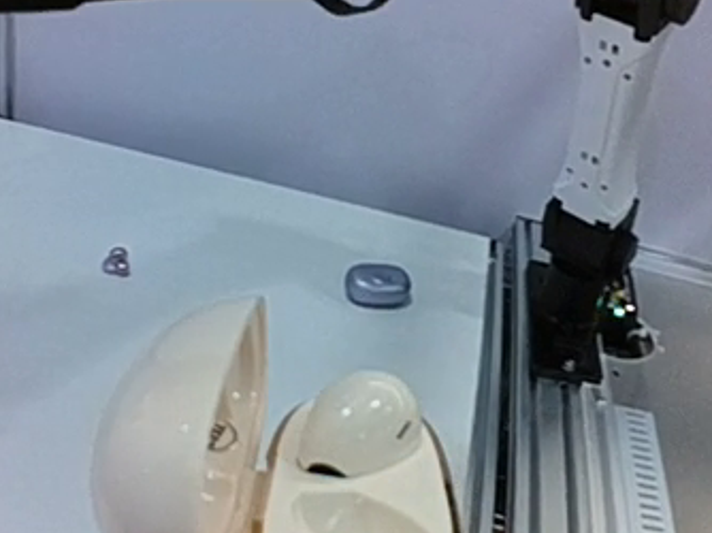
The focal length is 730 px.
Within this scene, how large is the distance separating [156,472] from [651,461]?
578mm

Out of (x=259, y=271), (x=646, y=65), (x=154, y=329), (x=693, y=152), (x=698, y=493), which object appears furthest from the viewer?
(x=693, y=152)

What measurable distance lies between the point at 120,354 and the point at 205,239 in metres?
0.20

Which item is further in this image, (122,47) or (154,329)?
(122,47)

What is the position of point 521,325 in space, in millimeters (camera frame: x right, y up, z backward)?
(163, -59, -704)

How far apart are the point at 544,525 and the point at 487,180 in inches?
19.40

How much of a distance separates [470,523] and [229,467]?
0.45 meters

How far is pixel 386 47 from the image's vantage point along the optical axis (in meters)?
0.83

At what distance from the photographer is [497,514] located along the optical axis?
498 millimetres

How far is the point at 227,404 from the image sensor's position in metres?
0.08

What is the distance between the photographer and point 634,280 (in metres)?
0.75

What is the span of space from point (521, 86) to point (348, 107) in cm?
21.2

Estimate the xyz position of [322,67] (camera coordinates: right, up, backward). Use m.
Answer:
(-0.040, 0.240, -0.853)

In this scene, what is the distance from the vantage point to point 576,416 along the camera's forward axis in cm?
59.8

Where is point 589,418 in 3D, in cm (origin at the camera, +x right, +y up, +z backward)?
(20.1, -13.4, -59.8)

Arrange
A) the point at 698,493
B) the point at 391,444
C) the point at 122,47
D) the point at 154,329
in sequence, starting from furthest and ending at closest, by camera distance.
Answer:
the point at 122,47 > the point at 154,329 > the point at 698,493 > the point at 391,444

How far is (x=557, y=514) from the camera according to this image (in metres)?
0.50

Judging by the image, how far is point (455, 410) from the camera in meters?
0.58

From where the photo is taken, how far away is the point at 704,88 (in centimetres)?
77.3

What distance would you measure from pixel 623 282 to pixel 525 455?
269 millimetres

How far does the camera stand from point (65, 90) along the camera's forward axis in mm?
934

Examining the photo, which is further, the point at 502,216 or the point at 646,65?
the point at 502,216
